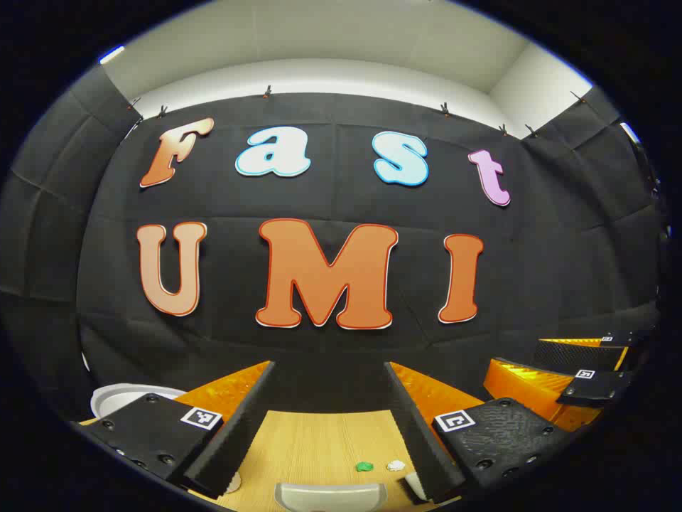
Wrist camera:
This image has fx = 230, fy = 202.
**Question:** what is distance of the surface at 164,216 to the camera
Answer in centimeters.
**Answer:** 47.9 centimeters

**Question:** Tell me the distance from the camera to the surface at 386,239. Answer in centimeters.
**Answer:** 52.3 centimeters

**Question:** Taking 110 centimeters as the threshold, is the surface at 502,234 beyond it from the camera? Return a boolean.
**Answer:** false

**Question:** Can you tell how far the surface at 359,370 is from the camera, in centimeters?
**Answer:** 46.6 centimeters

**Question:** How far does the surface at 511,204 lie from the point of view of this shot, in centimeters?
**Answer:** 63.2 centimeters

**Question:** From the camera's viewpoint, is the surface at 294,338 closer in than the surface at 488,208? Return a boolean.
**Answer:** true

